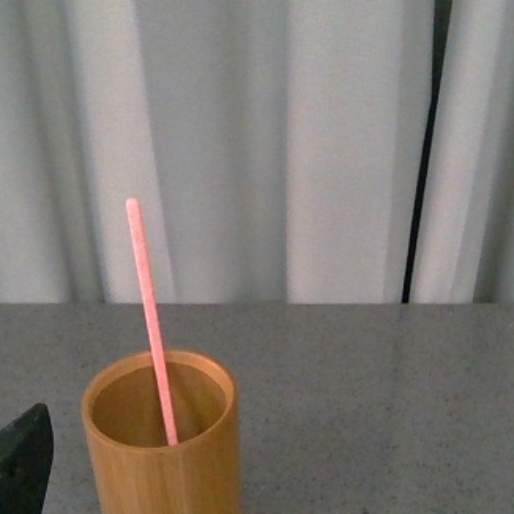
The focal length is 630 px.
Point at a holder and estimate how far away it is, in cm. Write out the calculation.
Pixel: (166, 503)
Endpoints: (96, 481), (239, 476)
Apparent size = sqrt((239 - 96)**2 + (481 - 476)**2) = 143 px
Physical size ~ 7.6 cm
Depth = focal length * physical size / apparent size = 630 * 7.6 / 143 = 33.5 cm
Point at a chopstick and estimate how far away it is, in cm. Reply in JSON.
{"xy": [153, 322], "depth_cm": 35.5}
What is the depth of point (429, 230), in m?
0.621
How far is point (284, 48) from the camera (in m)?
0.549
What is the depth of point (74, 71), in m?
0.560
